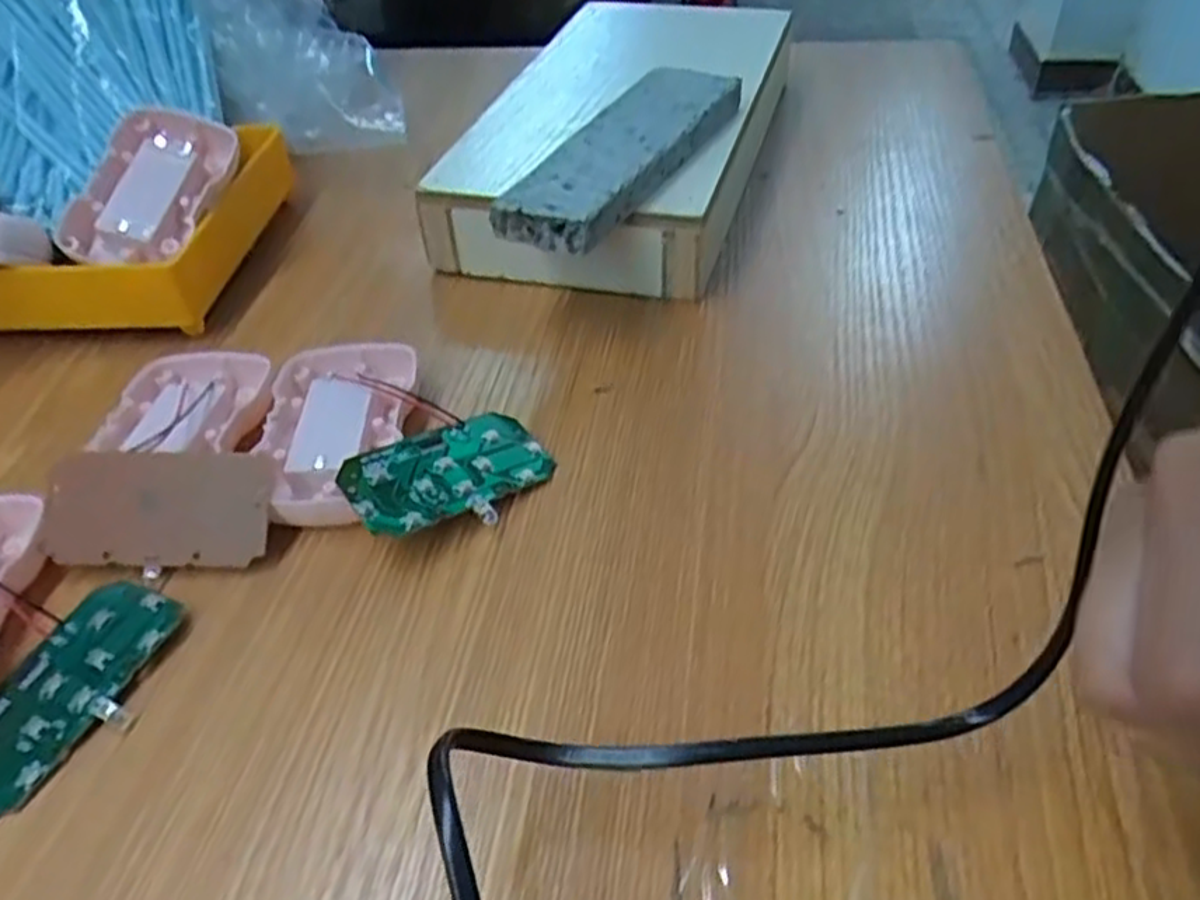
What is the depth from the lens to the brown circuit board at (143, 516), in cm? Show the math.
Edges: (45, 507), (269, 505)
Real span across the line of sight ≈ 7.5 cm
Span in pixels = sqrt((269 - 45)^2 + (507 - 505)^2) = 224 px
Focal length ≈ 900 px
Distance from the camera = focal length * real span / span in pixels = 900 * 7.5 / 224 = 30.1 cm
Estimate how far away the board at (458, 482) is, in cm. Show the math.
Edges: (355, 511), (548, 451)
Real span across the line of sight ≈ 7.1 cm
Span in pixels = sqrt((548 - 355)^2 + (511 - 451)^2) = 202 px
Distance from the camera = focal length * real span / span in pixels = 900 * 7.1 / 202 = 31.6 cm
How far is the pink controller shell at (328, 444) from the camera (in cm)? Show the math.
Edges: (360, 343), (299, 526)
Real span across the line of sight ≈ 7.3 cm
Span in pixels = sqrt((360 - 299)^2 + (526 - 343)^2) = 193 px
Distance from the camera = focal length * real span / span in pixels = 900 * 7.3 / 193 = 34.0 cm
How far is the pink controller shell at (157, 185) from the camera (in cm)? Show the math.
Edges: (194, 114), (101, 264)
Real span across the line of sight ≈ 8.0 cm
Span in pixels = sqrt((194 - 101)^2 + (264 - 114)^2) = 176 px
Distance from the camera = focal length * real span / span in pixels = 900 * 8.0 / 176 = 40.9 cm
